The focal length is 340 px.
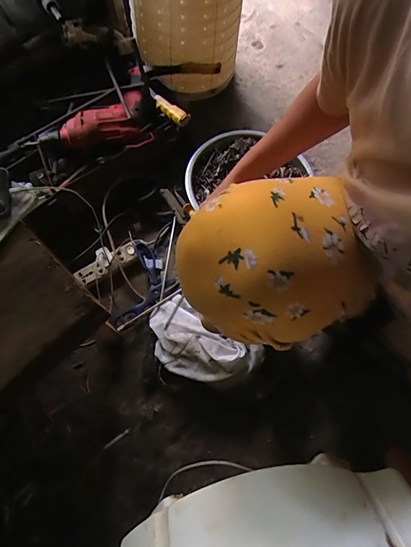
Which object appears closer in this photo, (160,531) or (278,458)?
(160,531)

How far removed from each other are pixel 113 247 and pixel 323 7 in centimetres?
101.5

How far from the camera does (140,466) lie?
670 mm

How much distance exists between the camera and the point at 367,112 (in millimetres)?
250

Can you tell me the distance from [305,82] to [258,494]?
105.7 cm

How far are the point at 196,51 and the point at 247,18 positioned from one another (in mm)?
447

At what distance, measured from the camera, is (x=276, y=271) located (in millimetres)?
235

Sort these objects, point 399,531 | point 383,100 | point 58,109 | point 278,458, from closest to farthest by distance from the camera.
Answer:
point 383,100 < point 399,531 < point 278,458 < point 58,109

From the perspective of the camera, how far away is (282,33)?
1.089m

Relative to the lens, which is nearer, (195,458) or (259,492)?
(259,492)

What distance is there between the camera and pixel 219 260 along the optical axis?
9.51 inches

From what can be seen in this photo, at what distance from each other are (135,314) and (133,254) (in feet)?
0.463

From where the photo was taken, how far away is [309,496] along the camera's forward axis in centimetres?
36.5

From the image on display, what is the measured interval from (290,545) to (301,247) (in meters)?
0.285

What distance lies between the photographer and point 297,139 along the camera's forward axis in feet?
1.667

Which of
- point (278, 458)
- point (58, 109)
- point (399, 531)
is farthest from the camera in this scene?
point (58, 109)

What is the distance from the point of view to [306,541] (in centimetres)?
32.3

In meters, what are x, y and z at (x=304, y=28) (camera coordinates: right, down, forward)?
(0.312, -0.775, 1.075)

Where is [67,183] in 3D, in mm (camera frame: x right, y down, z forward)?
(-304, -198, 750)

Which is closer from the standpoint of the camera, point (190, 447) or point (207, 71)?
point (190, 447)

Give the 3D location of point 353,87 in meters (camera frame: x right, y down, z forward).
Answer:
(0.117, -0.148, 0.269)

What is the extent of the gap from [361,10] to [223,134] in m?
0.627

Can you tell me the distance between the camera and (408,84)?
0.670ft
